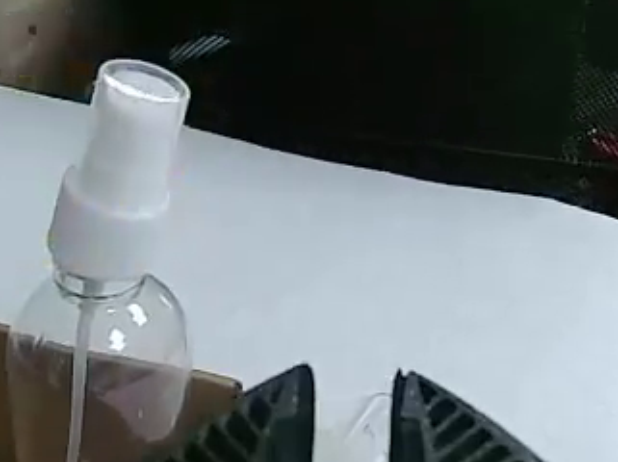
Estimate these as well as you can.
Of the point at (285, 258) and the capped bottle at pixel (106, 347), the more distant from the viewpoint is the point at (285, 258).
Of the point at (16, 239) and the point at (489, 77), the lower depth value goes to the point at (16, 239).
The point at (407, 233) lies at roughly 0.414 m from the camera.
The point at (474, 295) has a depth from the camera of 0.377 m.
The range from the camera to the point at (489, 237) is 0.420 m.
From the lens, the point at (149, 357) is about 0.203 m away.
